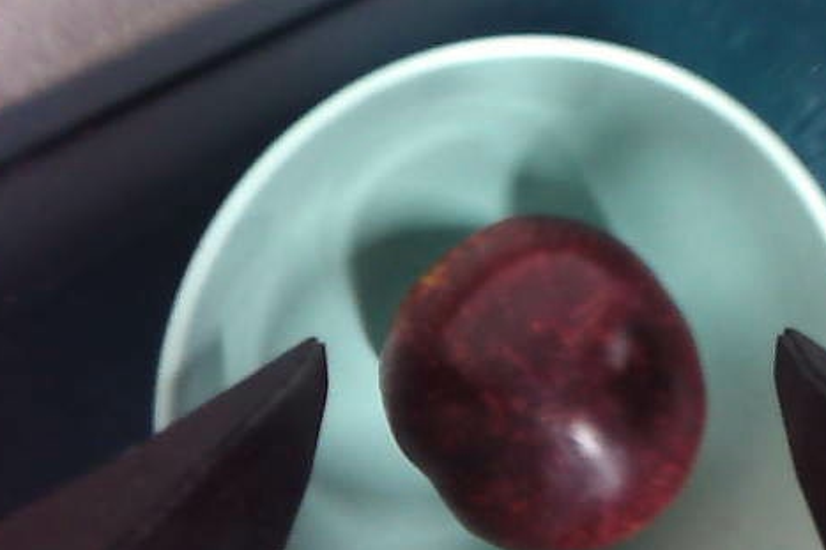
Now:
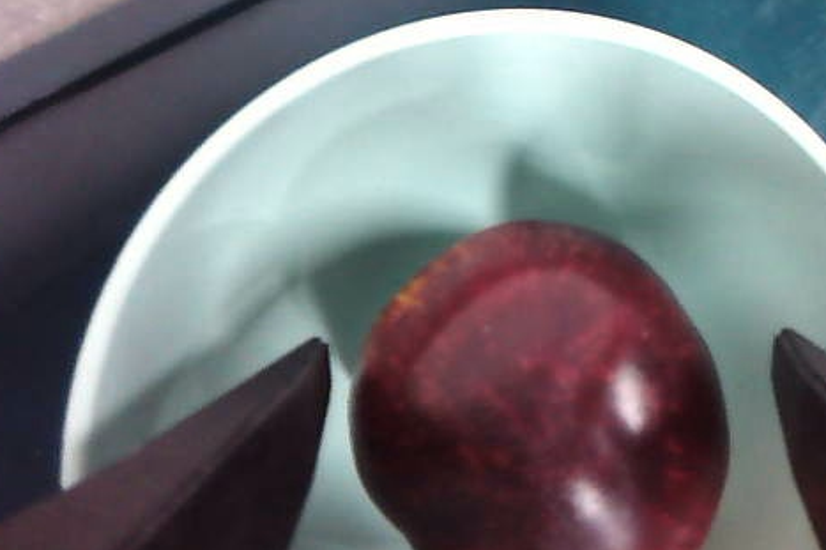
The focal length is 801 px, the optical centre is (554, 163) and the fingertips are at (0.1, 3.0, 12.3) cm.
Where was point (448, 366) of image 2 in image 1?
[473, 331]
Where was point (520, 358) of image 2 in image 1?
[533, 323]
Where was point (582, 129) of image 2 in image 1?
[579, 137]
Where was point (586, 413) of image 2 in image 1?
[588, 367]
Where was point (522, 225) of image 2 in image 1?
[528, 219]
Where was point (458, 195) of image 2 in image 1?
[466, 196]
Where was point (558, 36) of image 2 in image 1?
[557, 61]
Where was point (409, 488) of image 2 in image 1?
[435, 437]
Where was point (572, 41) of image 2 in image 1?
[567, 64]
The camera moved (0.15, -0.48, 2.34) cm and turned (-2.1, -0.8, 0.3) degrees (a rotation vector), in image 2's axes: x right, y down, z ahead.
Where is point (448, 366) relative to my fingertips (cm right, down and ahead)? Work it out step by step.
Same point in image 1: (473, 331)
Lens distortion: small
With the camera's turn undone = (473, 331) rotated by (2.1, 0.8, -0.3) degrees = (486, 301)
Disparity in y = 301 - 366 = -65 px
Pixels from centre = 301 - 163 = 138 px
Depth = (focal length · move down - pixels from centre · move ahead) / disparity = (801 · (-0.48) - 138 · 2.34) / (-65) = (-384.48 - 322.92) / (-65) = -707.4 / (-65) = 10.9 cm
Right of the camera = (x - centre x) · depth / focal length = (448 - 554) · 10.9 / 801 = -1.4 cm
Down from the camera = (y - centre y) · depth / focal length = (366 - 163) · 10.9 / 801 = 2.8 cm
From the fingertips = (right, down, depth) - fingertips = (-1.4, 2.8, 10.9) - (0.1, 3.0, 12.3) = (-1.5, -0.2, -1.4) cm
Is that point where the fingertips would close? yes
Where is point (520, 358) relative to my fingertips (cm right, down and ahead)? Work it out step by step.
Same point in image 1: (533, 323)
Lens distortion: small
With the camera's turn undone = (533, 323) rotated by (2.1, 0.8, -0.3) degrees = (545, 293)
Disparity in y = 293 - 358 = -65 px
Pixels from centre = 293 - 163 = 130 px
Depth = (focal length · move down - pixels from centre · move ahead) / disparity = (801 · (-0.48) - 130 · 2.34) / (-65) = (-384.48 - 304.2) / (-65) = -688.68 / (-65) = 10.6 cm
Right of the camera = (x - centre x) · depth / focal length = (520 - 554) · 10.6 / 801 = -0.4 cm
Down from the camera = (y - centre y) · depth / focal length = (358 - 163) · 10.6 / 801 = 2.6 cm
From the fingertips = (right, down, depth) - fingertips = (-0.4, 2.6, 10.6) - (0.1, 3.0, 12.3) = (-0.5, -0.4, -1.7) cm
Is that point where the fingertips would close? yes
